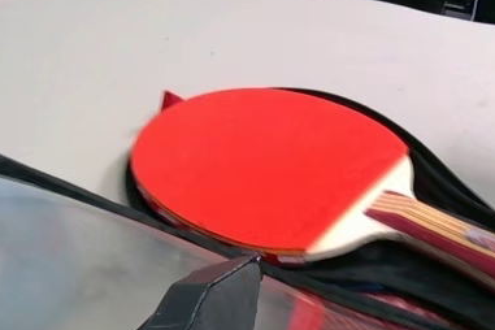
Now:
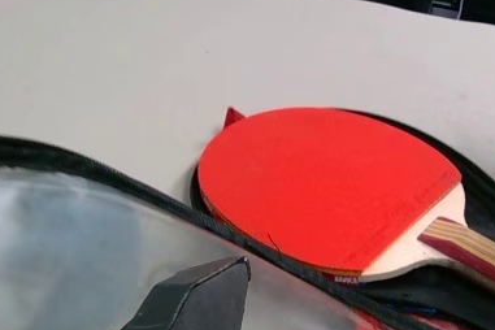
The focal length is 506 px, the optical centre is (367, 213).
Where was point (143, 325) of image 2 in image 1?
on the gripper
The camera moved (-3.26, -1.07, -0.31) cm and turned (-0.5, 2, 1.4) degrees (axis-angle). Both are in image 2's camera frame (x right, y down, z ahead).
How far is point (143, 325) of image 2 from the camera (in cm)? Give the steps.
Same point in image 1: it moves with the camera, so can't triangulate
Depth by eye ≈ 7.0 cm
